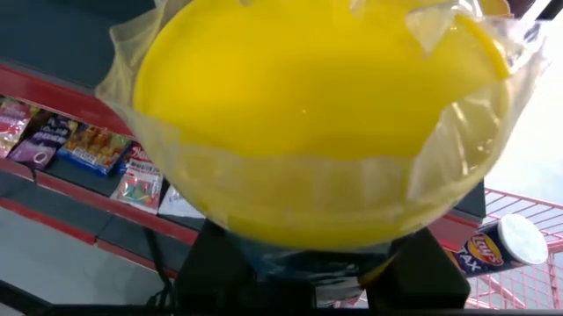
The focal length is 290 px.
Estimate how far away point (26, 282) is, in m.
1.037
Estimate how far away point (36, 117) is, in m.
0.802
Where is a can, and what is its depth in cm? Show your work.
Pixel: (507, 246)
Edges: (492, 223), (501, 270)
Span in the image = √((501 - 492)² + (270 - 223)²) = 48 px
True span ≈ 7.0 cm
Distance from the camera = focal length · true span / span in the image = 290 · 7.0 / 48 = 42.3 cm
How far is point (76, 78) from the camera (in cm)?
35.0
